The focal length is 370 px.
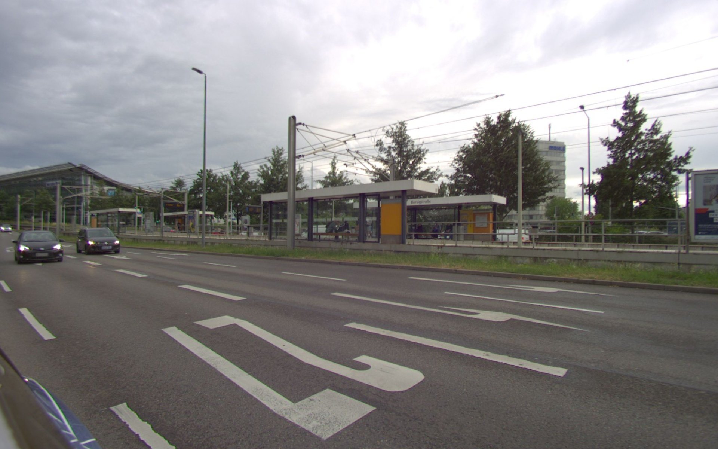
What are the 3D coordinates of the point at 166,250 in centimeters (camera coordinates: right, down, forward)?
(-1305, 185, 2601)

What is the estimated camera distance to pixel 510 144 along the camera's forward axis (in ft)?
114

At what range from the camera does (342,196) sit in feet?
62.1

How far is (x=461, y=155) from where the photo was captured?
36766 mm

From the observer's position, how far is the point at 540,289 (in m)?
8.43

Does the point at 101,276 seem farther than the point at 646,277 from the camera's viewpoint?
Yes

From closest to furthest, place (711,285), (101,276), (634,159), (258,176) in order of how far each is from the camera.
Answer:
(711,285) < (101,276) < (634,159) < (258,176)

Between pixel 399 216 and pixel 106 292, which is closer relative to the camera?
pixel 106 292

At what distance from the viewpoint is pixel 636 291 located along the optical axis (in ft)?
26.5

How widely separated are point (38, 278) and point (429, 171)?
129ft

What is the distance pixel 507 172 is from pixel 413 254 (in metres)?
24.2

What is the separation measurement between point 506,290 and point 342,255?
885cm

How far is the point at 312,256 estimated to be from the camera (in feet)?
55.3

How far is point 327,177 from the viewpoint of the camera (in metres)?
53.4

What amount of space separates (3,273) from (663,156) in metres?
39.6

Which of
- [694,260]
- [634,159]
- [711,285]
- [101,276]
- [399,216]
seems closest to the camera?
[711,285]

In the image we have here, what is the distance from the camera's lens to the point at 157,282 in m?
10.6

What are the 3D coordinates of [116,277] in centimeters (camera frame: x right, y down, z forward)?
(-764, 170, 1201)

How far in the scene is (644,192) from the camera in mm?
28628

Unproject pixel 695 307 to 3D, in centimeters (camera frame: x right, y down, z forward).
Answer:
(587, 140, 642)

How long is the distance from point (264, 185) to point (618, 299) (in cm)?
5340

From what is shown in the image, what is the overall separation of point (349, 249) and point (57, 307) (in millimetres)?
11974

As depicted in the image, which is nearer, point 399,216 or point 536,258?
point 536,258
